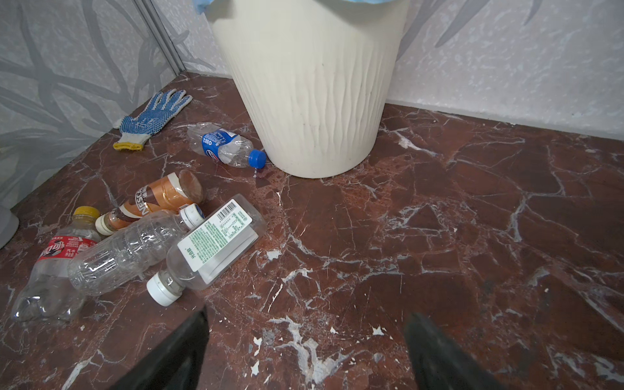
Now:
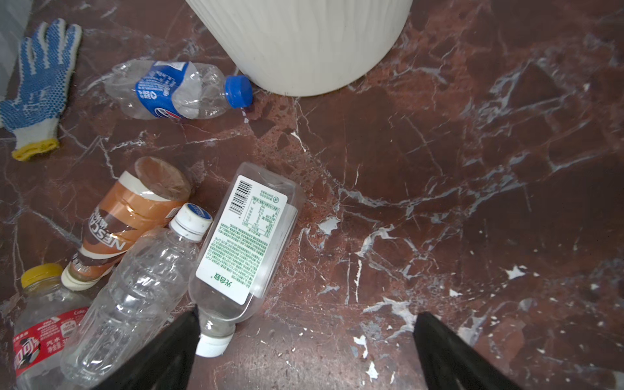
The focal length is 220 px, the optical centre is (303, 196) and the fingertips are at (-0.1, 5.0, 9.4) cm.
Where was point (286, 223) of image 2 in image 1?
[244, 236]
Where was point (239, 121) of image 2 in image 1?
[251, 174]
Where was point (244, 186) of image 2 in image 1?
[231, 205]
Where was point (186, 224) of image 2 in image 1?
[189, 214]
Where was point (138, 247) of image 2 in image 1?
[155, 214]
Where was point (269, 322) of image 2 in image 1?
[204, 304]
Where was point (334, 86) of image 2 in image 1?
[311, 176]
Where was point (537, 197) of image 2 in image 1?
[407, 285]
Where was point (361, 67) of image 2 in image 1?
[330, 171]
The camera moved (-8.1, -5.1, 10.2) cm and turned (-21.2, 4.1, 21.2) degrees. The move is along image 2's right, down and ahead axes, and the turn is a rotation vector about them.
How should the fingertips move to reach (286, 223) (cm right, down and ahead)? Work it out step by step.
In image 1: (244, 236)
Lens distortion: small
Corrected for the turn = (244, 236) rotated by (21.2, -4.1, -21.2) degrees = (232, 177)
Shift in x = 232 − 286 = -54 px
Pixels from centre = 232 − 303 = -71 px
Depth = (focal length × move right − pixels from centre × move ahead) / shift = (220 × (-8.1) − (-71) × 10.2) / (-54) = (-1782 − (-724.2)) / (-54) = -1057.8 / (-54) = 19.6 cm
Right of the camera = (x − centre x) × depth / focal length = (286 − 303) × 19.6 / 220 = -1.5 cm
Down from the camera = (y − centre y) × depth / focal length = (223 − 196) × 19.6 / 220 = 2.4 cm
Offset = (right, down, depth) − fingertips = (-1.5, 2.4, 19.6) − (-0.1, 5.0, 9.4) = (-1.4, -2.6, 10.2) cm
Between the fingers? no
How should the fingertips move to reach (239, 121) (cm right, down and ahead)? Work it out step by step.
In image 1: (251, 174)
Lens distortion: small
Corrected for the turn = (251, 174) rotated by (21.2, -4.1, -21.2) degrees = (207, 112)
Shift in x = 207 − 239 = -32 px
Pixels from centre = 207 − 303 = -96 px
Depth = (focal length × move right − pixels from centre × move ahead) / shift = (220 × (-8.1) − (-96) × 10.2) / (-32) = (-1782 − (-979.2)) / (-32) = -802.8 / (-32) = 25.1 cm
Right of the camera ≈ -7.3 cm
Down from the camera ≈ -8.0 cm
Offset = (right, down, depth) − fingertips = (-7.3, -8.0, 25.1) − (-0.1, 5.0, 9.4) = (-7.2, -13.0, 15.7) cm
Between the fingers? no
